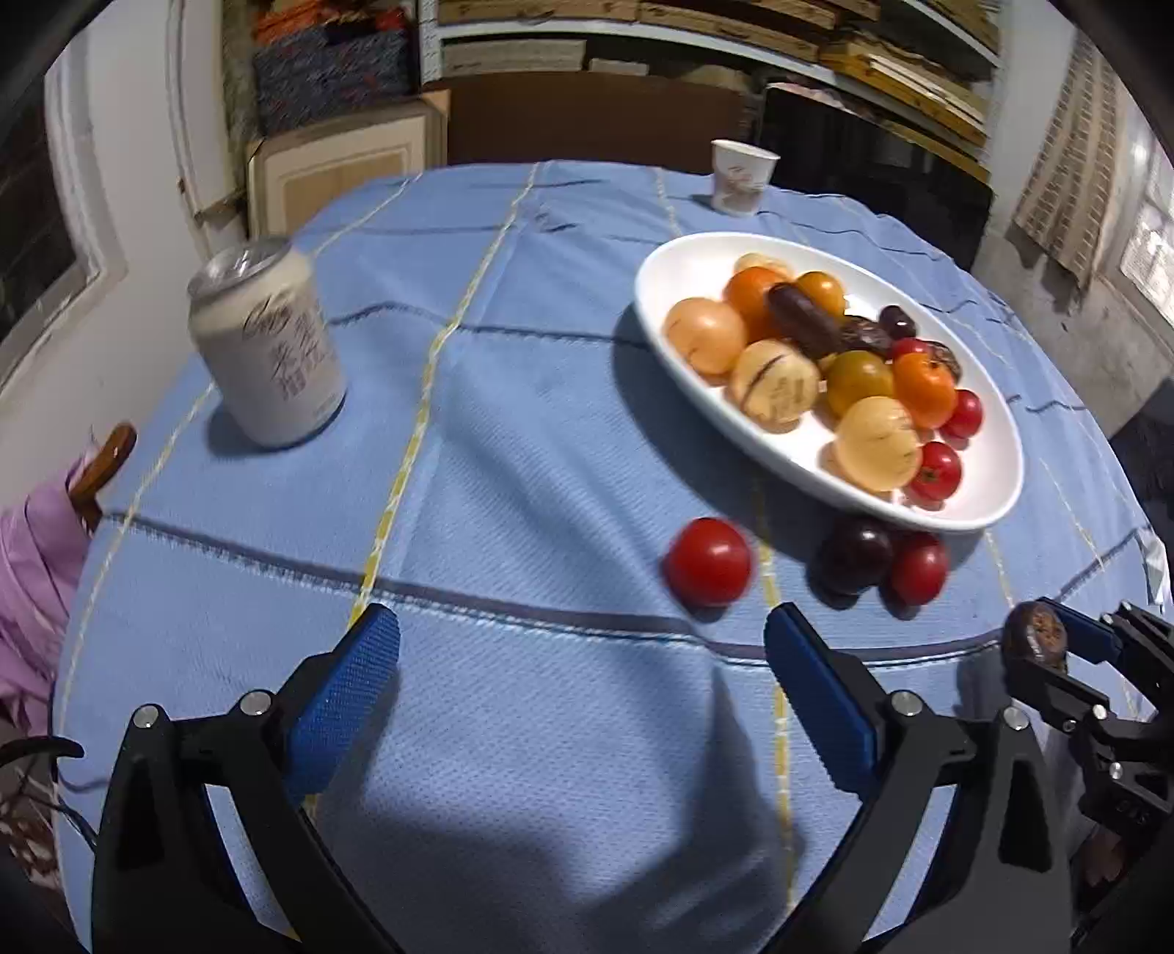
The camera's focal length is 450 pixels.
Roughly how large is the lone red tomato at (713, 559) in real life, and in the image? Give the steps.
True size ≈ 3.2 cm
Endpoints: (681, 603), (737, 529)
Apparent size = √((737 - 681)² + (603 - 529)²) = 93 px
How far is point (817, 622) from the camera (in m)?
0.148
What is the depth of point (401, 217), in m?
0.365
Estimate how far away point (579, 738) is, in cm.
12.2
